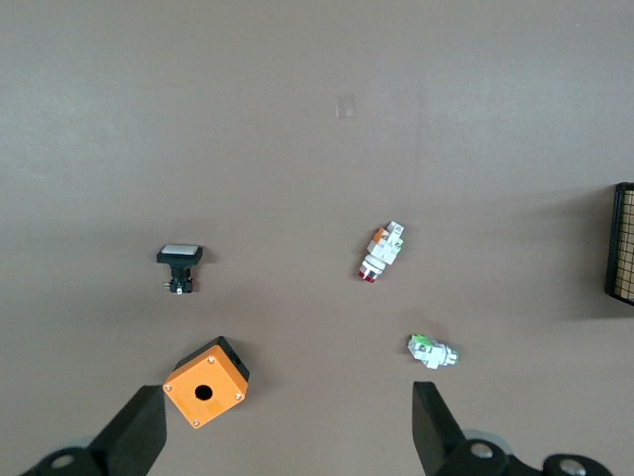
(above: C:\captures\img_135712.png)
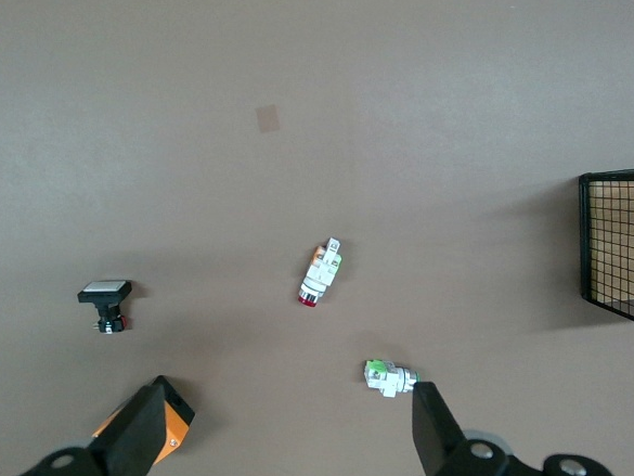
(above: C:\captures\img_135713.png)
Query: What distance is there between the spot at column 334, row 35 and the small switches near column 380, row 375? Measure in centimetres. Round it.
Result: 40cm
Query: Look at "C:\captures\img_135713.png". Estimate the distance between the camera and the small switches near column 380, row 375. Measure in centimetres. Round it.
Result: 50cm
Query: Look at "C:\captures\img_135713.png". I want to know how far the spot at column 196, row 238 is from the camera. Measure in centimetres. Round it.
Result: 51cm
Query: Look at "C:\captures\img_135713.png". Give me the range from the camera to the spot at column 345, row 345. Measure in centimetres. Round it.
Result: 53cm
